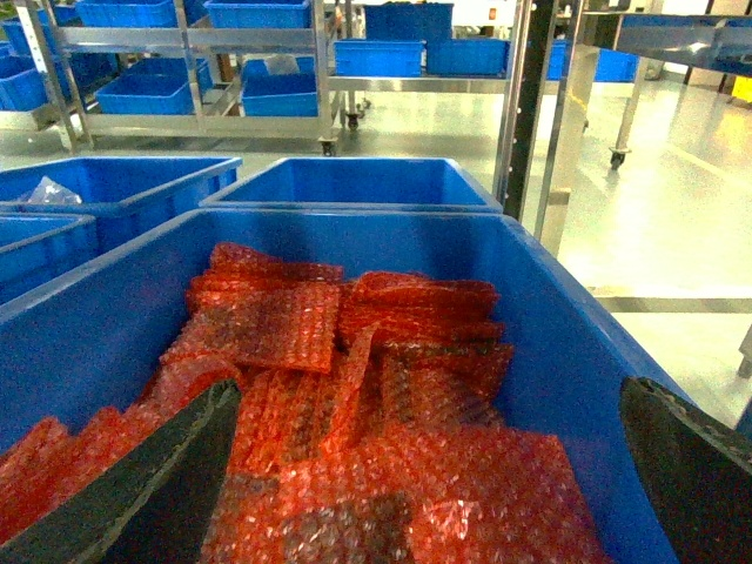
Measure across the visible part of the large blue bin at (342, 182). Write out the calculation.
True size ≈ 34.9 cm
Edges: (239, 181), (481, 185)
Size in the image = √((481 − 239)² + (185 − 181)²) = 242 px
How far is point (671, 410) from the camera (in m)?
0.087
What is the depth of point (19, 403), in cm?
26.3
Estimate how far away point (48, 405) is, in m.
0.283
